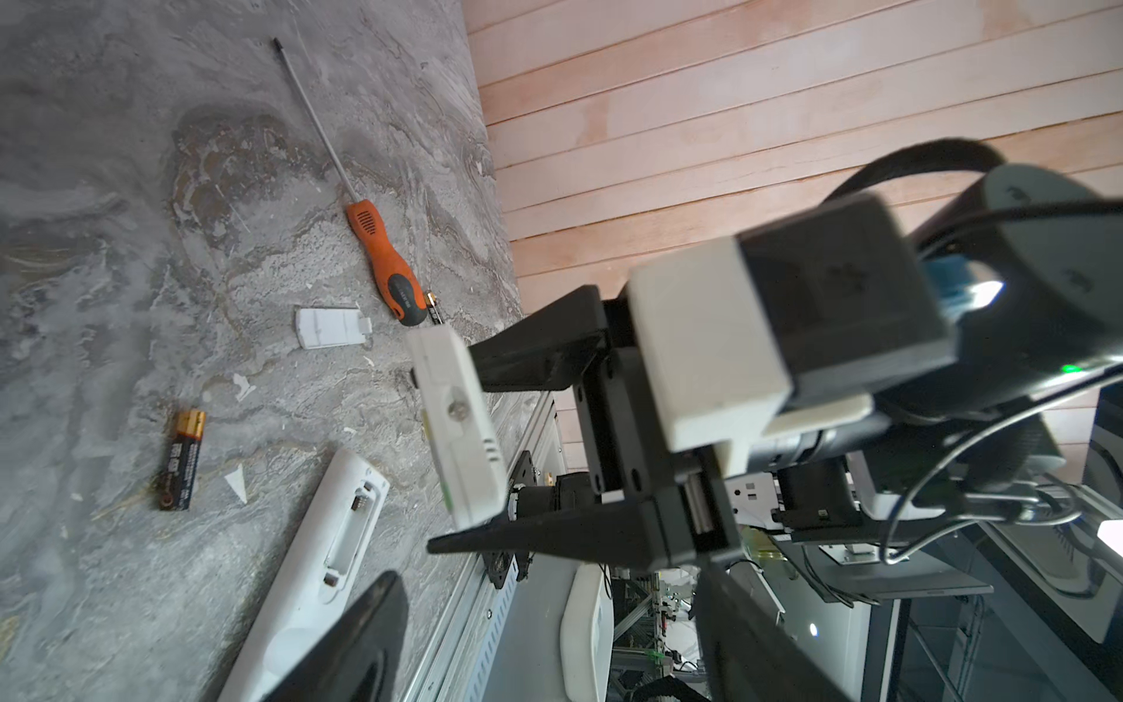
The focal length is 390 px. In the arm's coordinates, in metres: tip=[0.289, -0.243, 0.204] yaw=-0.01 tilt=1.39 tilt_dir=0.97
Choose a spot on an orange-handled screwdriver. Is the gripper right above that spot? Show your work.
Orange-handled screwdriver: at (395, 279)
Where the gripper would land: (55, 595)
Error right in the image ≈ 0.104 m
Error up in the image ≈ 0.212 m
Image right, in the arm's axes = (cos(yaw), sin(yaw)) = (cos(-0.01), sin(-0.01)) = (1.000, -0.010)
Image up, in the arm's axes = (-sin(yaw), cos(yaw)) = (0.010, 1.000)
Move = error right × image right + error up × image up = 0.104 × (1.000, -0.010) + 0.212 × (0.010, 1.000) = (0.106, 0.211) m
Goal = tip + move = (0.289, -0.243) + (0.106, 0.211) = (0.395, -0.032) m
Distance to move = √(0.106² + 0.211²) = 0.236 m
Lined up (within 0.02 m)? 0.236 ≥ 0.02, so no
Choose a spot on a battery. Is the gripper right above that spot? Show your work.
Battery: at (177, 484)
Where the gripper would land: (55, 595)
Error right in the image ≈ 0.020 m
Error up in the image ≈ 0.041 m
Image right, in the arm's axes = (cos(yaw), sin(yaw)) = (cos(-0.01), sin(-0.01)) = (1.000, -0.010)
Image up, in the arm's axes = (-sin(yaw), cos(yaw)) = (0.010, 1.000)
Move = error right × image right + error up × image up = 0.020 × (1.000, -0.010) + 0.041 × (0.010, 1.000) = (0.020, 0.041) m
Goal = tip + move = (0.289, -0.243) + (0.020, 0.041) = (0.309, -0.202) m
Distance to move = √(0.020² + 0.041²) = 0.046 m
Lined up (within 0.02 m)? 0.046 ≥ 0.02, so no
